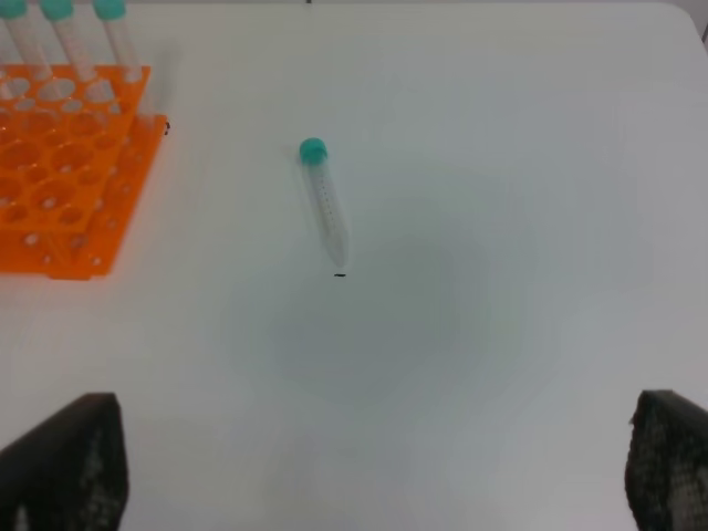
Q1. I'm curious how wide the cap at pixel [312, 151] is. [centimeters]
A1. approx. 2.2 centimeters

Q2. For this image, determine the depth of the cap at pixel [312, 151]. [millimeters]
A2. approx. 522 millimeters

